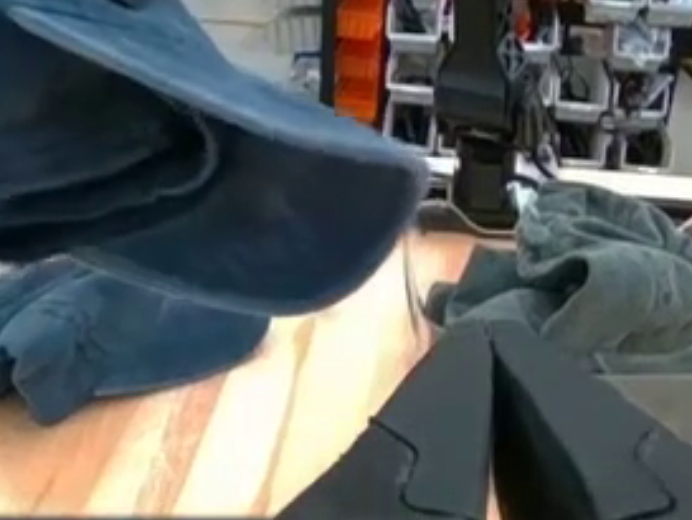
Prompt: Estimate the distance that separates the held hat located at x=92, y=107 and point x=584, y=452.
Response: It's about 10 inches.

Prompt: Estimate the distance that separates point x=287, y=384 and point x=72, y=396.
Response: It's about 5 inches.

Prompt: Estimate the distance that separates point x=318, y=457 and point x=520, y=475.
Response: It's about 16 inches.

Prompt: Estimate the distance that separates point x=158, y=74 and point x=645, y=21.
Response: It's about 82 inches.

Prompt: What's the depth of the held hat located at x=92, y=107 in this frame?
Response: It's 11 inches away.

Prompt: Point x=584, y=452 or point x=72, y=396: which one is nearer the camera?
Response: Point x=584, y=452.

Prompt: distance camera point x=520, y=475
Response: It's roughly 3 inches from the lens.

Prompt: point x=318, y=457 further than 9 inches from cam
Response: Yes

